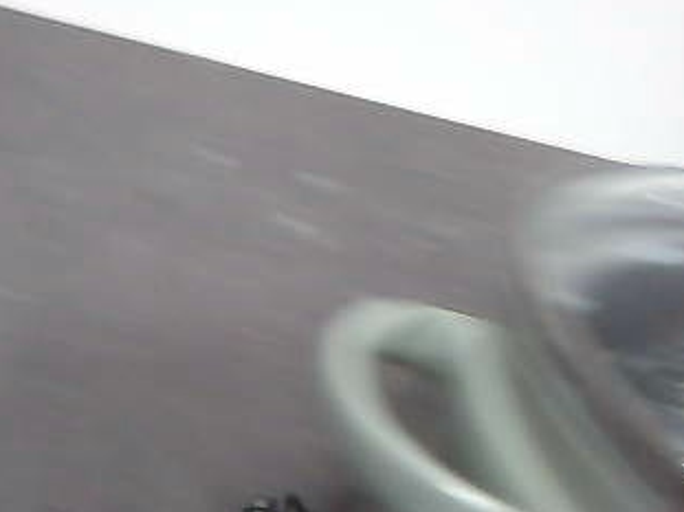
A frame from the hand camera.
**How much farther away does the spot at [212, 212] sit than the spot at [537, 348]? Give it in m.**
0.344 metres.

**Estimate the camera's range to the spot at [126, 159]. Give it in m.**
0.561 metres.

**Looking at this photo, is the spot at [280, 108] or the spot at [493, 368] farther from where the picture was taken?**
The spot at [280, 108].

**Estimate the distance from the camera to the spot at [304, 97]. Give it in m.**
0.760 metres.

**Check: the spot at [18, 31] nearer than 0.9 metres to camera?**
Yes.

